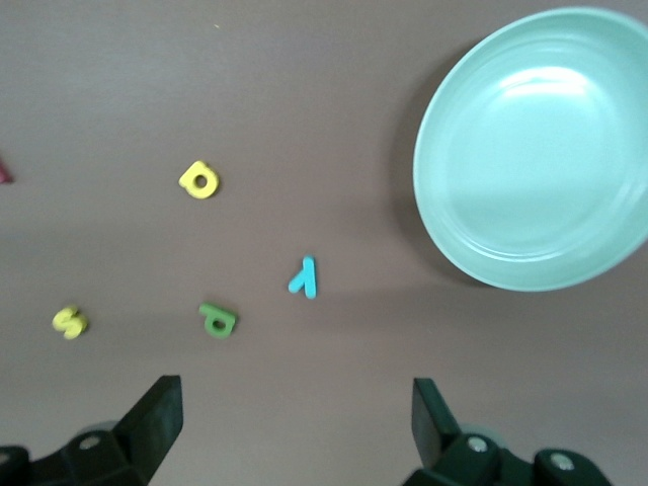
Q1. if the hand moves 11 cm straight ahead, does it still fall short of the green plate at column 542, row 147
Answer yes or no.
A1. Yes

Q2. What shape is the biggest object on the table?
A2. It is round.

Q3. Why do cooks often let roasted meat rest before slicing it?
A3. Resting helps the meat hold on to its juices when it is cut.

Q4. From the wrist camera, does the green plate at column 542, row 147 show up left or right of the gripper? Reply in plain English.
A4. For alignment with the green plate at column 542, row 147, the direction of travel is right.

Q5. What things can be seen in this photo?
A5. A plate, small colorful letter-shaped pieces, black gripper fingers

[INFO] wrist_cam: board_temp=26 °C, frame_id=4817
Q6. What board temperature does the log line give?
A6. 26 °C

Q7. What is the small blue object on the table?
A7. It is a small blue piece shaped like a letter, with two legs joined at one end.

